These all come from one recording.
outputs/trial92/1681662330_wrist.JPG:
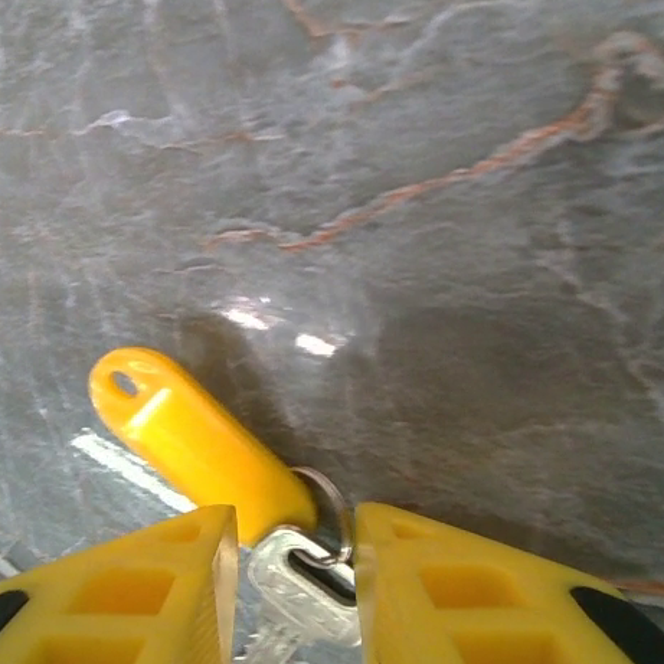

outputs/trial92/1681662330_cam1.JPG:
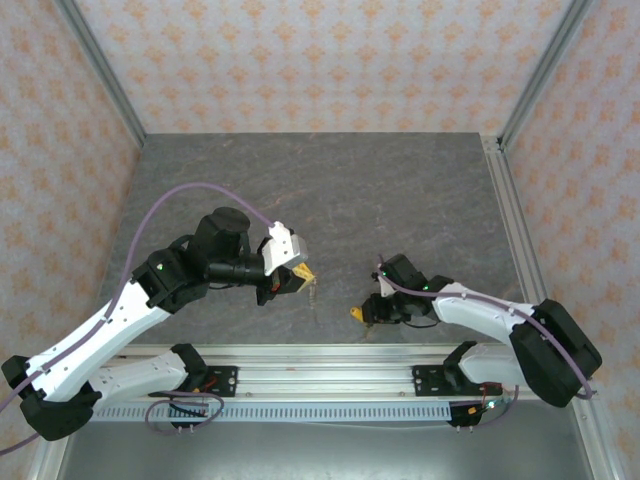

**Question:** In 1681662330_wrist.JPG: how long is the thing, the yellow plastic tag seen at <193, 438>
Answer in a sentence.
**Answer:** The overall length of the yellow plastic tag seen at <193, 438> works out to 4.2 cm.

